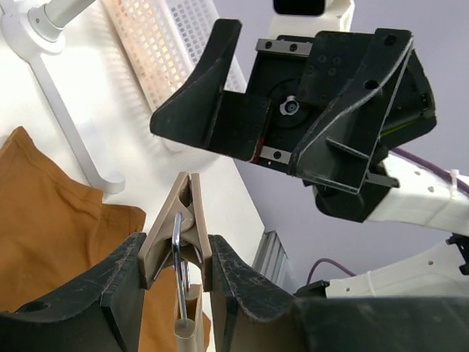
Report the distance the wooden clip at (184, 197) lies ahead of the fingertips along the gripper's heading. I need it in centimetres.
The wooden clip at (184, 197) lies ahead of the gripper tips, along the gripper axis, by 1.5 centimetres.
